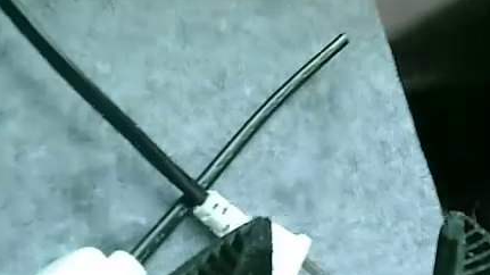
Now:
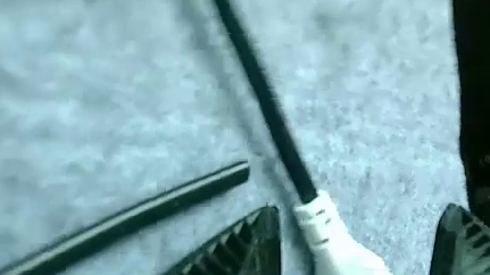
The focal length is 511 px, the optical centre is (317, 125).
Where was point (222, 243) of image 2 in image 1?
on the gripper
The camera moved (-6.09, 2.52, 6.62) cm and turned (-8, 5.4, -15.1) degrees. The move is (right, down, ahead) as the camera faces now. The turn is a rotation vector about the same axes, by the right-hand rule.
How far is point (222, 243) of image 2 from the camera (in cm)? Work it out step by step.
Same point in image 1: it moves with the camera, so can't triangulate
Depth ≈ 11.2 cm
